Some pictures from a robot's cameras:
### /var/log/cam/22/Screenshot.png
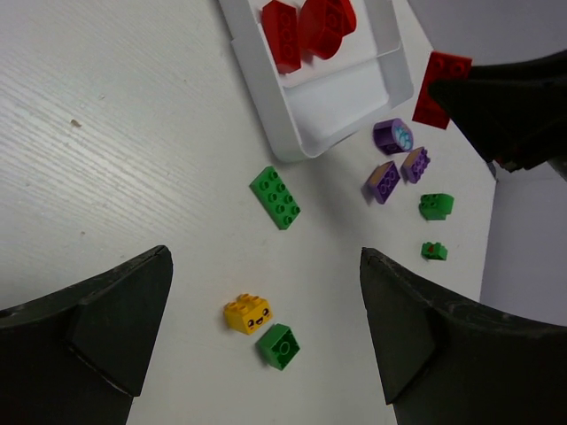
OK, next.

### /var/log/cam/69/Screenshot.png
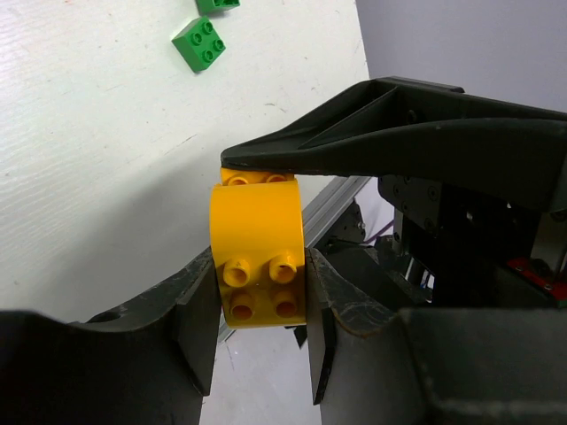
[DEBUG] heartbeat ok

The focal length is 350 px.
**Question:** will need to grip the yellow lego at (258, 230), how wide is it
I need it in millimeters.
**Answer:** ~33 mm.

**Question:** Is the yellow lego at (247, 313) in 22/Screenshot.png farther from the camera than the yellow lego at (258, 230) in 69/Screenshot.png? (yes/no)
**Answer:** Yes.

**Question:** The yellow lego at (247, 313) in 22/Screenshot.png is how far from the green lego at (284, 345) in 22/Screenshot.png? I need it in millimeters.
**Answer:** ~75 mm.

